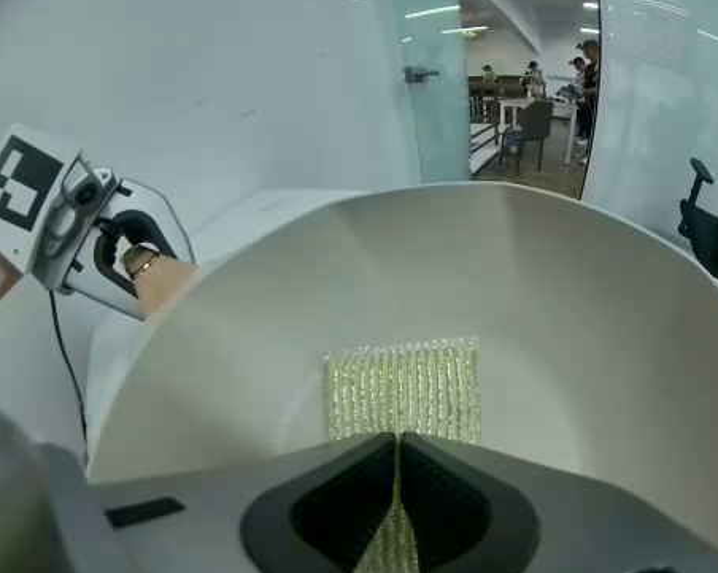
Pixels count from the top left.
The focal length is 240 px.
### checking depth order, pixel <280, 302> or pixel <215, 234> nearer the camera?
pixel <280, 302>

### Say the depth of pixel <504, 107>. [centimeters]
238.9 centimeters

### I need to know: is pixel <424, 407> over 25 centimeters from the camera? Reply YES or NO.
NO

### the depth at pixel <240, 118> (centimeters)?
63.1 centimeters

### Has pixel <250, 315> got more than 7.4 centimeters of space between it and the camera? Reply YES or NO.
YES

### Compute the depth of pixel <329, 246> in camera coordinates. [centimeters]
17.8 centimeters

